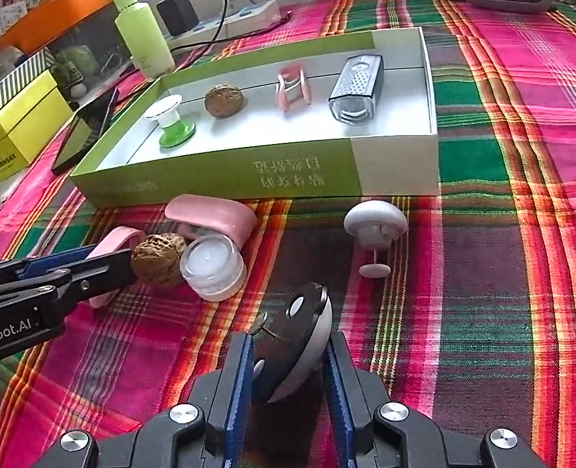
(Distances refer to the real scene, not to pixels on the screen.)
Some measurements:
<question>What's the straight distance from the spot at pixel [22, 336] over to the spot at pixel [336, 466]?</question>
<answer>I'd say 11.8 centimetres.</answer>
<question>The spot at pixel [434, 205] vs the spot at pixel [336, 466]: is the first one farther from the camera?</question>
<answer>Yep</answer>
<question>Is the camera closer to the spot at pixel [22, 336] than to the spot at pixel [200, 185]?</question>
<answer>Yep</answer>
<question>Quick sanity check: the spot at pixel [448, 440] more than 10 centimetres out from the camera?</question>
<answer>Nope</answer>
